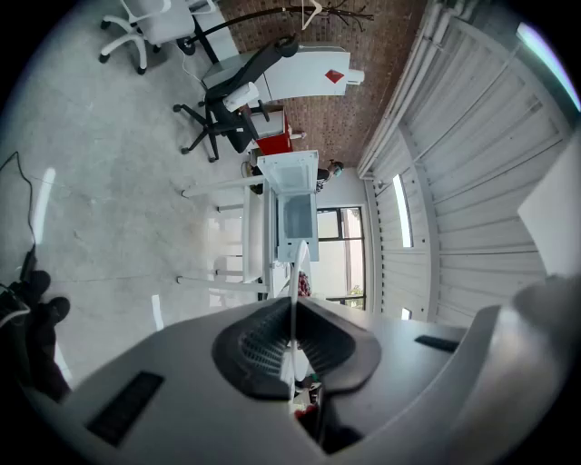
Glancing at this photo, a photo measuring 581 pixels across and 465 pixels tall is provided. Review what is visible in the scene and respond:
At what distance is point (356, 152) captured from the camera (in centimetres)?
292.3

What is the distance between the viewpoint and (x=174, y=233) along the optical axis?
2.724 ft

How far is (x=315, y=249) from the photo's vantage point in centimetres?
75.7

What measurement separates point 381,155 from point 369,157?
1.288ft

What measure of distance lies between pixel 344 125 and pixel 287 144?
4.258ft

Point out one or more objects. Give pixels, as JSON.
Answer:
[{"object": "plate", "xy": [295, 278]}]

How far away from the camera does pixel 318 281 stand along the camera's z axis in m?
3.624

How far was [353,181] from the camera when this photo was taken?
3598mm

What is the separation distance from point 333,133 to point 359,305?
4.355m

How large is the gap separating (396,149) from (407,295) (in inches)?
115.03

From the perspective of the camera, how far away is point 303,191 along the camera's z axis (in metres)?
0.801

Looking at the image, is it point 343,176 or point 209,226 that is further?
point 343,176

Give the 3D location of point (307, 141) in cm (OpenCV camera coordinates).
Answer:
(34.4, -194.3, 262.2)

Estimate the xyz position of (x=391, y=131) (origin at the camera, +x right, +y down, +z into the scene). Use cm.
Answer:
(170.9, -170.8, 169.9)

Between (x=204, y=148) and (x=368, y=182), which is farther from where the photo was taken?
(x=368, y=182)

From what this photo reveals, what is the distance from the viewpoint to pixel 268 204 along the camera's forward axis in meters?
0.754

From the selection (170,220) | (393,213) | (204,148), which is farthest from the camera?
(393,213)

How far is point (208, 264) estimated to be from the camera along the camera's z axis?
117.5cm
